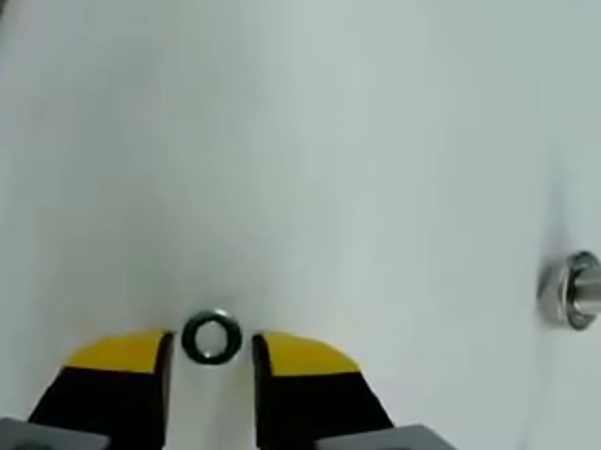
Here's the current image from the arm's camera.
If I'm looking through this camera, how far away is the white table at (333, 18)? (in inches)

6.0 inches, roughly.

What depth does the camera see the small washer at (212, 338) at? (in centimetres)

Roughly 12.8 centimetres.

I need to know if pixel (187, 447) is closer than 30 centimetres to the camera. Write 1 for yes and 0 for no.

1

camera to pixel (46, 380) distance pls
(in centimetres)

11.3 centimetres.

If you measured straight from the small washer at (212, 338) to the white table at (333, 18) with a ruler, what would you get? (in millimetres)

Estimated: 134 millimetres.

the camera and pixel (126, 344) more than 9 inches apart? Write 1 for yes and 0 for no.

0

